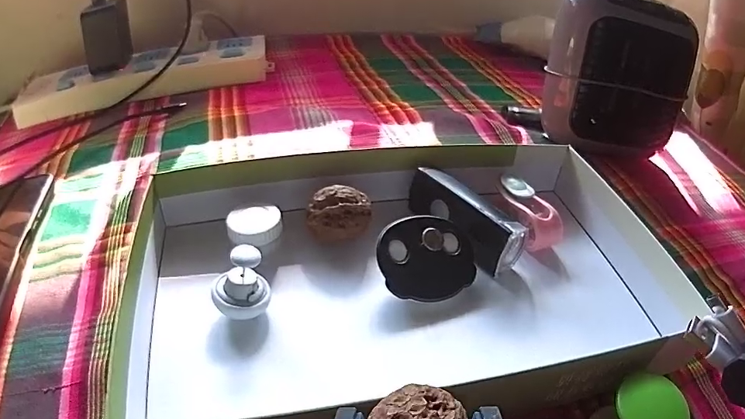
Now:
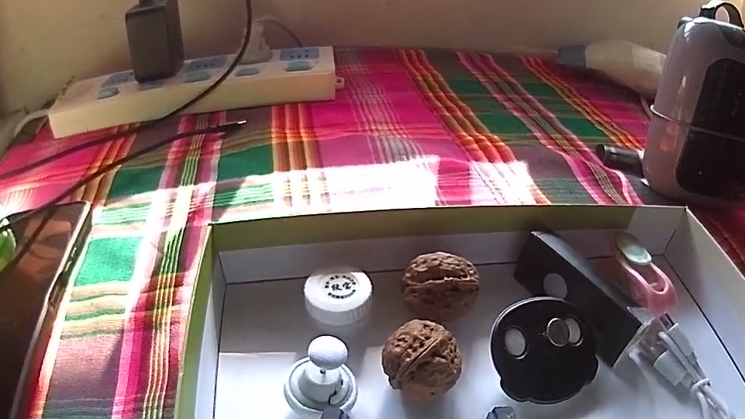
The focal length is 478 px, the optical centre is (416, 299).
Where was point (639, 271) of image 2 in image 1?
[525, 204]
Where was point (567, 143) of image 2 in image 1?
[474, 107]
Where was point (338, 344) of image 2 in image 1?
[252, 249]
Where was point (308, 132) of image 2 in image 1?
[240, 108]
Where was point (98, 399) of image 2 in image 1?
[60, 324]
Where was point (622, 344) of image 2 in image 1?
[498, 253]
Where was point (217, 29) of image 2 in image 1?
[161, 24]
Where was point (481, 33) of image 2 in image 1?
[404, 17]
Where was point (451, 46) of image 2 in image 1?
[376, 31]
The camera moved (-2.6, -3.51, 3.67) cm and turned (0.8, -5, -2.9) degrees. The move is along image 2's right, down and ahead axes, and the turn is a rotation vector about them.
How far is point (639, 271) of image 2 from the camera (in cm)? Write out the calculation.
Match in image 1: (525, 204)
Lens distortion: too large to triangulate
Depth: about 21.5 cm
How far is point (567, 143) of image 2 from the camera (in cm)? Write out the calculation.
Match in image 1: (474, 107)
Lens distortion: too large to triangulate
Depth: about 34.7 cm
